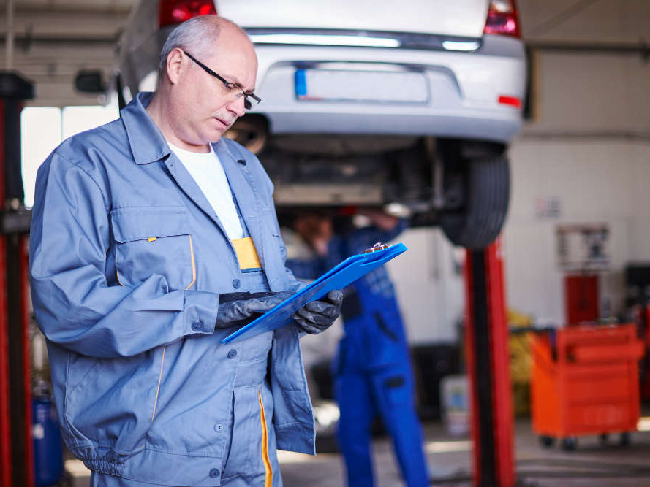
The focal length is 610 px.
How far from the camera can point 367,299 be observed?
3218 mm

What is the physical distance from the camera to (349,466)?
315cm

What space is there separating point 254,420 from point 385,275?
210 centimetres

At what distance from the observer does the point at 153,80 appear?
1895mm

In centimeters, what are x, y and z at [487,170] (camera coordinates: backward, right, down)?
(-249, 66, -30)

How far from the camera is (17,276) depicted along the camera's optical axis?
2872 mm

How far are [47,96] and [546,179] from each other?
637cm

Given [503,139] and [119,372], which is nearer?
[119,372]

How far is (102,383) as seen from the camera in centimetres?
112

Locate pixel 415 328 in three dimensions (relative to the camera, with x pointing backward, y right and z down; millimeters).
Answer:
(-7902, 1176, 1099)

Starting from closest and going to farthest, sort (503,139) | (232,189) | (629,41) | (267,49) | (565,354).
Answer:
1. (232,189)
2. (267,49)
3. (503,139)
4. (565,354)
5. (629,41)

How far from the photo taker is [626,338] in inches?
173

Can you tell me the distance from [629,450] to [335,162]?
3123 millimetres

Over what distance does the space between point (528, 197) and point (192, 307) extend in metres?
7.82

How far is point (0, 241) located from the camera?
2.79 m

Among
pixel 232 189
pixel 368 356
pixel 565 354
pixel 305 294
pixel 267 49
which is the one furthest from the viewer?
pixel 565 354

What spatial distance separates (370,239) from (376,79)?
138cm

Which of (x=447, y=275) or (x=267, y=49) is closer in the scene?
(x=267, y=49)

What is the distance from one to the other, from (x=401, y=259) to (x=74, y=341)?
704cm

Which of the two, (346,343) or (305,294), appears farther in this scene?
(346,343)

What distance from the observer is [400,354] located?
3.10 meters

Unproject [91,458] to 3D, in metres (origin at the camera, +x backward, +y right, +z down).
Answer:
(-1.14, -0.43, 0.40)

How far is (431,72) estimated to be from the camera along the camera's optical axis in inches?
80.4
